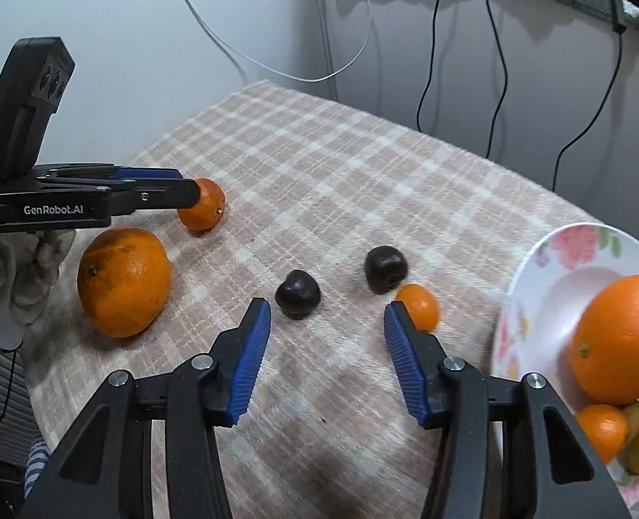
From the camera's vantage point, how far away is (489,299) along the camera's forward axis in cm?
14.8

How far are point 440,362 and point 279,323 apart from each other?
4.02 inches

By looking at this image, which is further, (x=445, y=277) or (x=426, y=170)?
(x=426, y=170)

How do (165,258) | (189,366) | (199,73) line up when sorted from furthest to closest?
(199,73), (165,258), (189,366)

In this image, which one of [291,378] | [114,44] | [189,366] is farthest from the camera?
[114,44]

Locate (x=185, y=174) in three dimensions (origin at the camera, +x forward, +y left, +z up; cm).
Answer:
(26.3, 13.6, 8.3)

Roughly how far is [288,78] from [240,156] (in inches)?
10.43

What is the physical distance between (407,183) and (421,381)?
6.55 inches

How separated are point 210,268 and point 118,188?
0.085 m

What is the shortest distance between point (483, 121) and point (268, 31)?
0.355 m

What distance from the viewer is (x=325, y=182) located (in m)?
0.220

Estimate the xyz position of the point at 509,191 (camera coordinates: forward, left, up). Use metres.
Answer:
(0.189, -0.150, 0.050)

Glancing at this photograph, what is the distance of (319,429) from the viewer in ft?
0.413

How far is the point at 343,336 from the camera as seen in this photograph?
0.153m

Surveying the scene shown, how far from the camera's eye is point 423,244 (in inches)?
6.96

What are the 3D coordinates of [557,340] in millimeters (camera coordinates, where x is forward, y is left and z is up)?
(118, -131, -49)

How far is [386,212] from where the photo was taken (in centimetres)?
19.5

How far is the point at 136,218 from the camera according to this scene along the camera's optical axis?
234mm

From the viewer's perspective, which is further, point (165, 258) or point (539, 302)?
point (165, 258)

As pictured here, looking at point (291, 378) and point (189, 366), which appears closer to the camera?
point (189, 366)

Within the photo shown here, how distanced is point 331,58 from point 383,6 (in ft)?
0.539

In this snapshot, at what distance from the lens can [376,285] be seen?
0.161 meters

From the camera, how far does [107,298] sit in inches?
5.25
